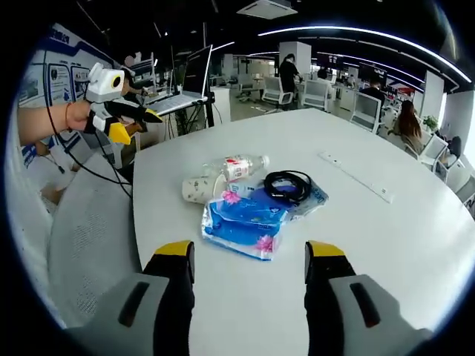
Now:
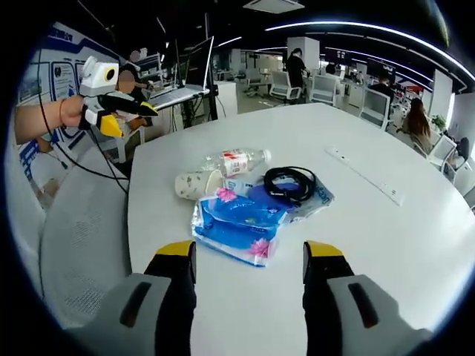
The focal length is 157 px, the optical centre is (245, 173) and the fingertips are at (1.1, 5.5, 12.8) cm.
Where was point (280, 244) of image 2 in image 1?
[283, 239]
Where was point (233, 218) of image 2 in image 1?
[240, 217]
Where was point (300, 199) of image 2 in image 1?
[298, 200]
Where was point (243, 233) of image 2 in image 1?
[249, 231]
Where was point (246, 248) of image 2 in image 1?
[253, 244]
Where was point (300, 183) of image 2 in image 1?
[297, 185]
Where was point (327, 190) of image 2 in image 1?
[322, 190]
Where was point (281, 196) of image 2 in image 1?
[281, 198]
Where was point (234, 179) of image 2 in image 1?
[237, 182]
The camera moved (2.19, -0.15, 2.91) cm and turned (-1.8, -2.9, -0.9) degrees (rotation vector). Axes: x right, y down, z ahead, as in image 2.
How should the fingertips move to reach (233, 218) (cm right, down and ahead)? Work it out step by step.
Match in image 1: (240, 217)
Lens distortion: small
With the camera's turn undone = (240, 217) rotated by (1.8, 2.9, 0.9) degrees = (247, 212)
Disparity in x = 247 − 233 = 14 px
Pixels from centre = 247 − 245 = 2 px
Depth = (focal length × move right − pixels from centre × move ahead) ÷ disparity = (157 × 2.19 − 2 × 2.91) ÷ 14 = (343.83 − 5.82) ÷ 14 = 338.01 ÷ 14 = 24.1 cm
Right of the camera ≈ -1.9 cm
Down from the camera ≈ 7.1 cm
From the fingertips = (right, down, depth) − fingertips = (-1.9, 7.1, 24.1) − (1.1, 5.5, 12.8) = (-3.0, 1.6, 11.3) cm
Would the fingertips close on that exact spot? no
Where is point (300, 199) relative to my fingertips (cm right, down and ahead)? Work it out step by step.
Match in image 1: (298, 200)
Lens distortion: small
With the camera's turn undone = (298, 200) rotated by (1.8, 2.9, 0.9) degrees = (306, 196)
Disparity in x = 306 − 300 = 6 px, too small to triangulate
Depth by eye ≈ 27.9 cm
Right of the camera ≈ 10.4 cm
Down from the camera ≈ 5.0 cm
From the fingertips = (right, down, depth) − fingertips = (10.4, 5.0, 27.9) − (1.1, 5.5, 12.8) = (9.3, -0.5, 15.1) cm
Would the fingertips close on that exact spot? no
